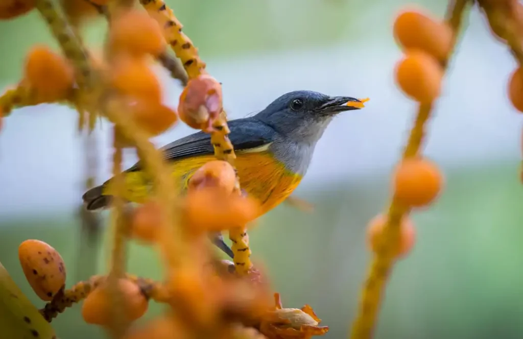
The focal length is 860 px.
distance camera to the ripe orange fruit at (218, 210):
224 millimeters.
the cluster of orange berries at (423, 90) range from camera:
228 millimeters.
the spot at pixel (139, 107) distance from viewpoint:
237 millimeters.
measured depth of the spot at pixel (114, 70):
229 millimeters.
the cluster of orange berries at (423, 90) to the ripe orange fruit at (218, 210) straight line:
63 millimeters.
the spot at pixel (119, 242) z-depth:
242 millimeters.
